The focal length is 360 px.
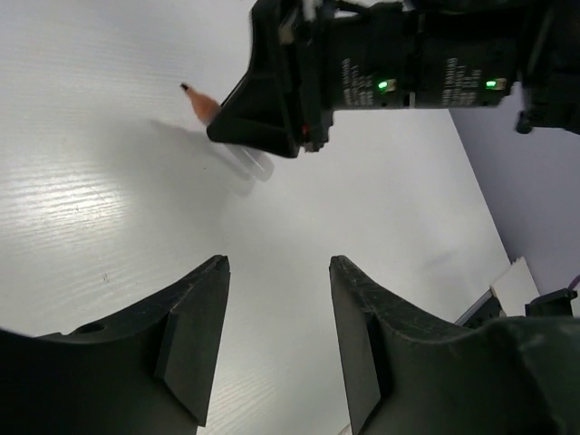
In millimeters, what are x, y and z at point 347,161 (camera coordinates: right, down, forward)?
(67, -74, 431)

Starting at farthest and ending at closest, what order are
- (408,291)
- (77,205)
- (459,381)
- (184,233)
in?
(408,291), (184,233), (77,205), (459,381)

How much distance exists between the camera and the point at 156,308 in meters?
0.088

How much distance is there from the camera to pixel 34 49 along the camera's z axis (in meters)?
0.243

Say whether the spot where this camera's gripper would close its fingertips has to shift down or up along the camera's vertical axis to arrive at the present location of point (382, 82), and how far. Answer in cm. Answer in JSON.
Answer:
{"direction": "up", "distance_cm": 9.7}

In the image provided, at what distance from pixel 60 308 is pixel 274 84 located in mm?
188

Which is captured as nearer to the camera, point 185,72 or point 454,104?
point 454,104

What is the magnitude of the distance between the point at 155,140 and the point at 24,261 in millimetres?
126

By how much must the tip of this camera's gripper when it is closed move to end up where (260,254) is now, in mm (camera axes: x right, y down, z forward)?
(-22, 11, 164)

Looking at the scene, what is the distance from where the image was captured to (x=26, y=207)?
215 millimetres

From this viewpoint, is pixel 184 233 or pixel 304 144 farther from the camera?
pixel 184 233

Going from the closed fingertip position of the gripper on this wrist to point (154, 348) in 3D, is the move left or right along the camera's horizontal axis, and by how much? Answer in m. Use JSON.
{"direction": "left", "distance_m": 0.022}

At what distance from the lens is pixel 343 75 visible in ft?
0.676

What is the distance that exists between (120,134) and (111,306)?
12.7 cm

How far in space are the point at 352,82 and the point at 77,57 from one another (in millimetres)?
205

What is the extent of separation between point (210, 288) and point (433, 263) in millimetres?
438

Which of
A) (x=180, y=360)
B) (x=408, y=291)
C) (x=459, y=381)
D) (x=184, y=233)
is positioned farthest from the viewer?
(x=408, y=291)

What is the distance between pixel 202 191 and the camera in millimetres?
294

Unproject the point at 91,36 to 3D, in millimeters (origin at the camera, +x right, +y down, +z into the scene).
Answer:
(-155, -144, 271)

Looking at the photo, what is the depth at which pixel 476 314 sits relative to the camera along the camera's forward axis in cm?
51.4

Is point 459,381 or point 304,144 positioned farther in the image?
point 304,144

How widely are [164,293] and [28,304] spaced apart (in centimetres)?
15.6

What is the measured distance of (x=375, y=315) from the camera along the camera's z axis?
82mm

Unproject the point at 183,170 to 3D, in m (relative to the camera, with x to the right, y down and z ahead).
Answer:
(-0.089, -0.042, 0.289)

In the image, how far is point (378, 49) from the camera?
19.4cm

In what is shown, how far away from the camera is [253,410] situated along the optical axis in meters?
0.268

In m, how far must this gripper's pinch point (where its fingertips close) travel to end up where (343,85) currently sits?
0.120
